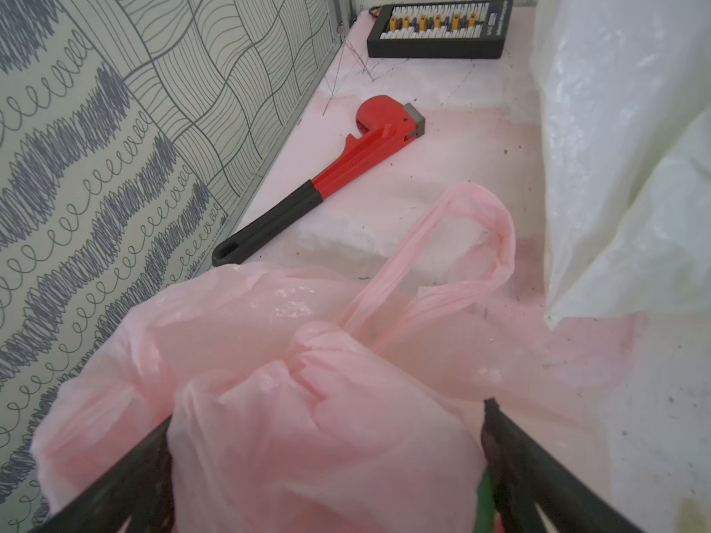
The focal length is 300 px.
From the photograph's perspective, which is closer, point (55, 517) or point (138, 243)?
point (55, 517)

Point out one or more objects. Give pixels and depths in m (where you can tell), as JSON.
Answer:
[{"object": "black abacus", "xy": [436, 28], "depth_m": 0.324}, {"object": "red wrench", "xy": [376, 142], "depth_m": 0.268}, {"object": "pink plastic bag", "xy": [284, 369]}]

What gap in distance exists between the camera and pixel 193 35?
0.249 metres

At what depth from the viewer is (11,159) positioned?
16.3cm

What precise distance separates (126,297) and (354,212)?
0.214m

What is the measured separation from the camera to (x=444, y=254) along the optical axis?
0.758 feet

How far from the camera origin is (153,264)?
268mm

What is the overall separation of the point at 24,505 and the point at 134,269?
0.615 ft

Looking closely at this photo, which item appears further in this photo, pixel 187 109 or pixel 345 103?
pixel 345 103

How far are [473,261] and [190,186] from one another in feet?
0.869

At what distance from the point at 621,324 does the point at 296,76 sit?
0.417m

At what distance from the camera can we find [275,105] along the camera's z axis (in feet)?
1.217

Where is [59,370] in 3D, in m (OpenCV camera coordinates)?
(-0.230, 0.076, 0.218)

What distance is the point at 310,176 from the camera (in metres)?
0.283

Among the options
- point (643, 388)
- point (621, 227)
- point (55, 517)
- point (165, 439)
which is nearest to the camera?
point (55, 517)

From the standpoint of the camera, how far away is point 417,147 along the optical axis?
279 mm

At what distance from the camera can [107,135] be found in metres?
0.206

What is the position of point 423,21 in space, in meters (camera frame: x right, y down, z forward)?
(0.073, -0.251, 0.327)
